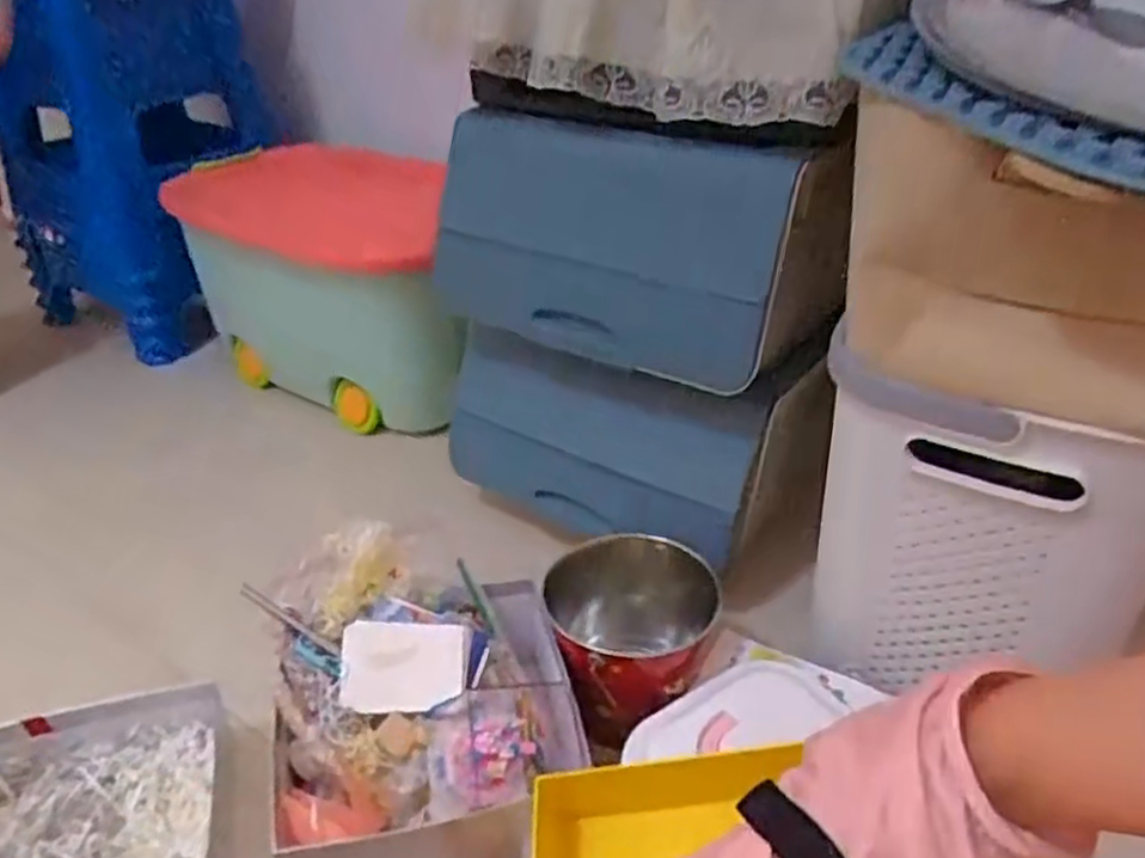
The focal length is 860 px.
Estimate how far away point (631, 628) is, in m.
0.72
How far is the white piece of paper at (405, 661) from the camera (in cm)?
69.7
